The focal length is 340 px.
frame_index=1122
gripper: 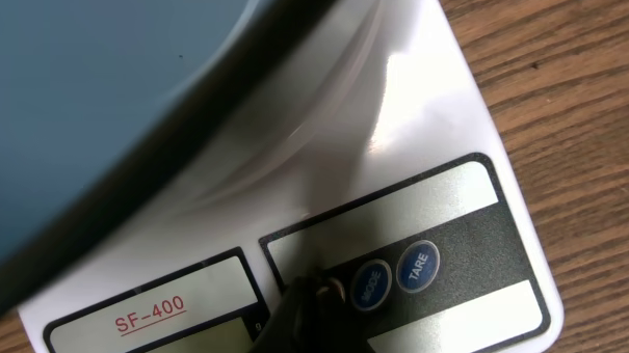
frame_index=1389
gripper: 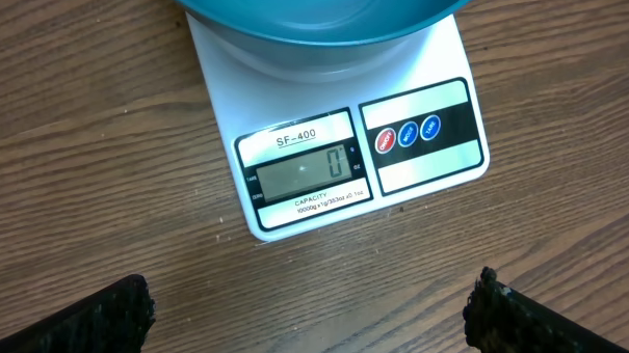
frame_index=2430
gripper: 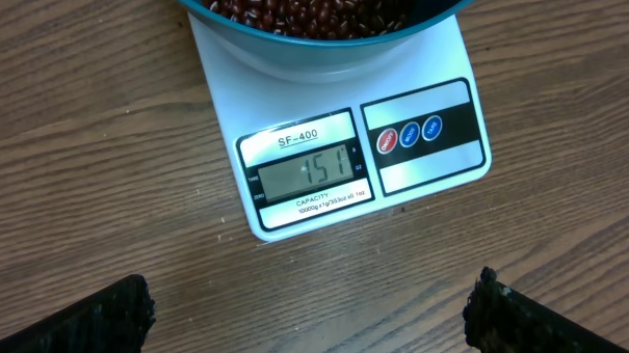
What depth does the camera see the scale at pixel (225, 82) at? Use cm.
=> 18.9
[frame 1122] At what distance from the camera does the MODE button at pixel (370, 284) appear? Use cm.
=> 9.7
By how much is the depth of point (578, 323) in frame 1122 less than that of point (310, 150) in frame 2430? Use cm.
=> 8.6
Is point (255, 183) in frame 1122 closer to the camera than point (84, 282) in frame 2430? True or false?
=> True.
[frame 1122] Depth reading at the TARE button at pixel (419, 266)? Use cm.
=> 9.5
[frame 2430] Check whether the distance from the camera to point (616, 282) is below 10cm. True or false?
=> False.
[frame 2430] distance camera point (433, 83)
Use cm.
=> 19.9
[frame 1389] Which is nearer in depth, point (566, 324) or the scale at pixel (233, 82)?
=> point (566, 324)
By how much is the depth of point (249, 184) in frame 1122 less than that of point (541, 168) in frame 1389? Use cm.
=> 12.7
